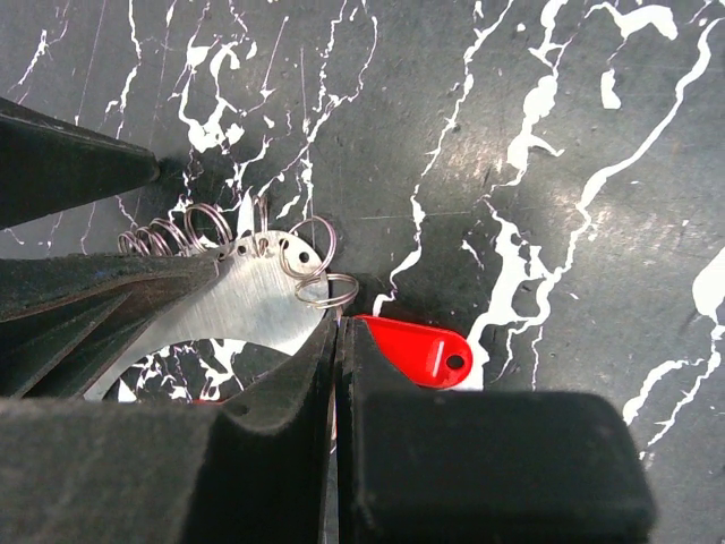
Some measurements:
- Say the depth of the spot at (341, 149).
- The spot at (341, 149) sits about 15.9 cm away.
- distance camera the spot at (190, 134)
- I'd estimate 17.6 cm.
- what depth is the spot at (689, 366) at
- About 13.7 cm.
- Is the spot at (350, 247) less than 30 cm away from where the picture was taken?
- Yes.
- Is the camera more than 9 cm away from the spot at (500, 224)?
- Yes.
